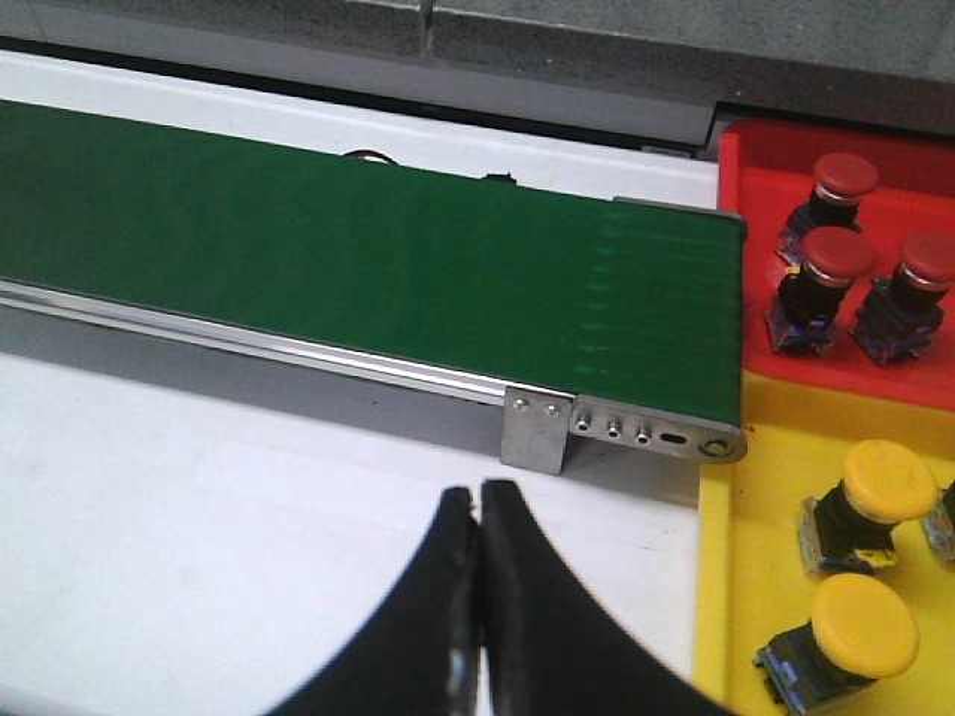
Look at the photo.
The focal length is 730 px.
> What's the distance between the gripper's fingertips and the red cap at column 846, row 175?
[A] 416 mm [B] 651 mm
[A]
> How far ahead of the fingertips, in the direction they point, is the green conveyor belt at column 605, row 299?
[A] 143 mm [B] 75 mm [C] 273 mm
[C]
> Is the arm lined up on the green conveyor belt, give or take 40 mm?
[A] No [B] Yes
[A]
> Shift the hand to face the yellow tray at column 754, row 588: how much over and up or down?
[A] 131 mm right, 166 mm up [B] 131 mm left, 166 mm down [C] 131 mm right, 166 mm down [D] 131 mm left, 166 mm up
[C]
> Could you estimate how far the yellow tray is from the camera?
[A] 172 mm [B] 83 mm [C] 357 mm [D] 739 mm
[C]
